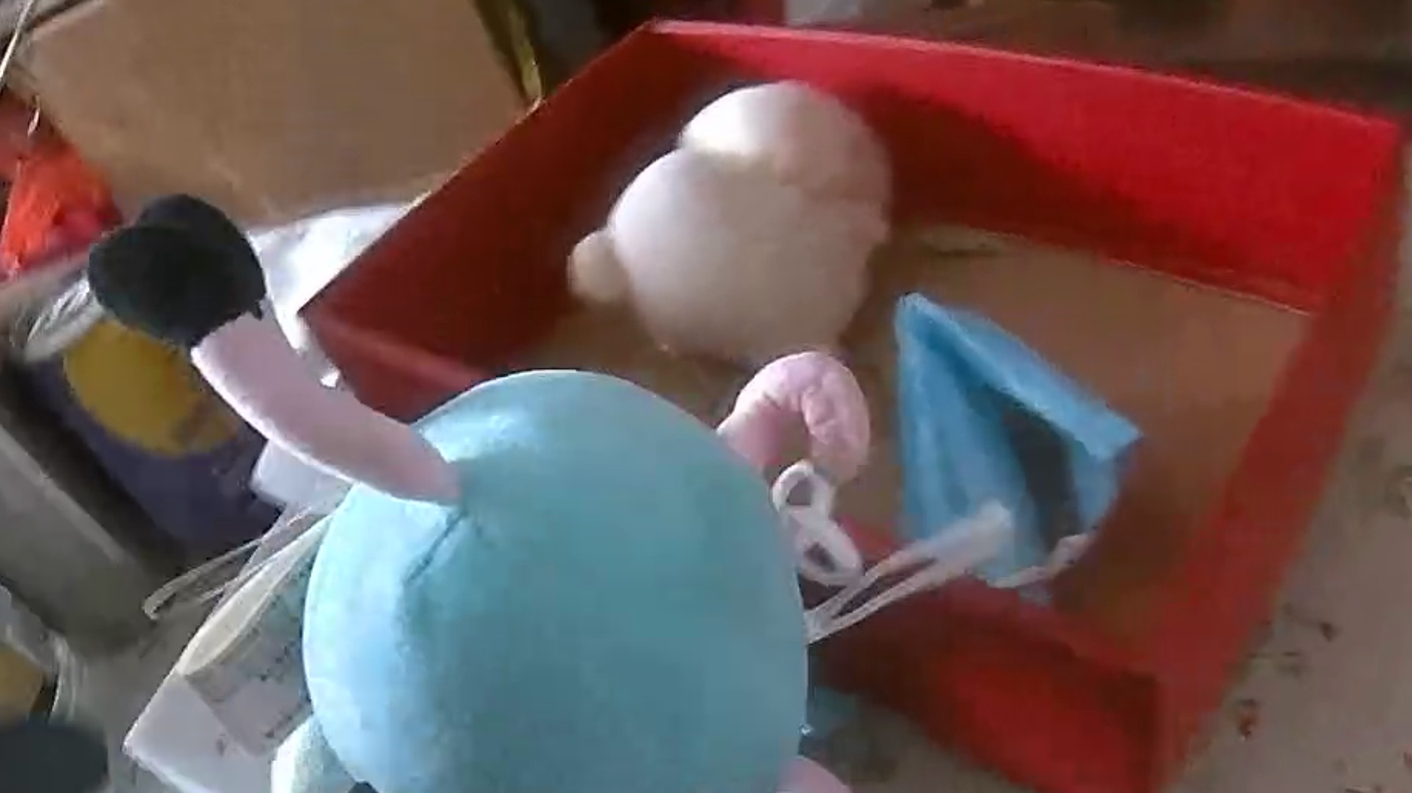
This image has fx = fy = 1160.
Suppose a fan blew on the blue face mask from the side that faces the centre of the picture. Which way would it get pushed, left or right?
Right
For a time-of-flight sensor at the lens, would the teal plush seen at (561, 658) or the blue face mask return its echo earlier? Answer the teal plush or the blue face mask.
The teal plush
Is a small leftward camera yaw a good way to centre the blue face mask?
No
A graduated filter darkens the photo progressively toward its bottom edge. Which of the plush toy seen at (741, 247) or the teal plush gets darkened more?
The teal plush
If the teal plush were picked up and set down right beside the plush toy, would it have moved mostly toward the camera or away from the camera?
Away from the camera
If objects were handed over in order from the top of the image to the bottom, which of the blue face mask or the plush toy would be handed over last?
The blue face mask
